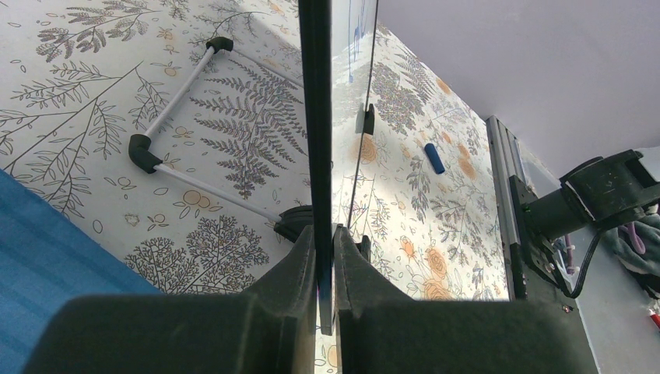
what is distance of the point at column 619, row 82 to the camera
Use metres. Approx. 0.634 m
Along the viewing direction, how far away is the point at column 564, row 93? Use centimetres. Approx. 67.3 cm
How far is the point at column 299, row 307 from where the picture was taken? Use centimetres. Approx. 6.6 cm
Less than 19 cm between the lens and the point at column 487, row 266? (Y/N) N
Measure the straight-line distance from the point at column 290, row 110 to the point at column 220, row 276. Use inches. Approx. 6.9 in
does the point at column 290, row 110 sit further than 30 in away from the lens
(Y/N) N
